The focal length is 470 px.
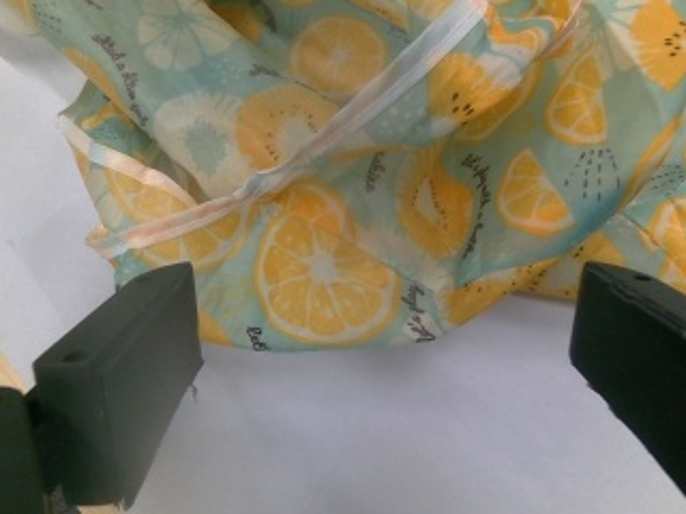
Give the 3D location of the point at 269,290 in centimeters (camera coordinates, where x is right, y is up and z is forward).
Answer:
(-2.7, -1.2, 16.8)

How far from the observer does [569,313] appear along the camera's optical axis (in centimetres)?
20.5

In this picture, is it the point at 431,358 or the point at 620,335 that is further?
the point at 431,358

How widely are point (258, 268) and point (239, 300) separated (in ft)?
0.046

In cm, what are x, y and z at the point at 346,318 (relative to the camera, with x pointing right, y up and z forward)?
(0.1, -2.2, 16.6)

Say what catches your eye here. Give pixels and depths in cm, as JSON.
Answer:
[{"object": "cloth bag", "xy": [341, 183], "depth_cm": 16.4}]

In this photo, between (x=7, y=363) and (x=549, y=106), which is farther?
(x=7, y=363)

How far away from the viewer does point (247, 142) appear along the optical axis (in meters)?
0.167

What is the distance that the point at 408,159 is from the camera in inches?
6.37

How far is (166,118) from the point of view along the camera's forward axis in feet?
0.555

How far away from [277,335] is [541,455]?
12.2 cm

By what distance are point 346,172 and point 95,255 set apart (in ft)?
0.498

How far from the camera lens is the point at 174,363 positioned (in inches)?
3.38

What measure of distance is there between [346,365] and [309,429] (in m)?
0.032

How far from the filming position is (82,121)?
0.196 meters

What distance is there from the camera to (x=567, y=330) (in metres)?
0.203

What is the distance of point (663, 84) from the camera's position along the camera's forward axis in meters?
0.150

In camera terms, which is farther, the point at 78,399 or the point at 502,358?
the point at 502,358
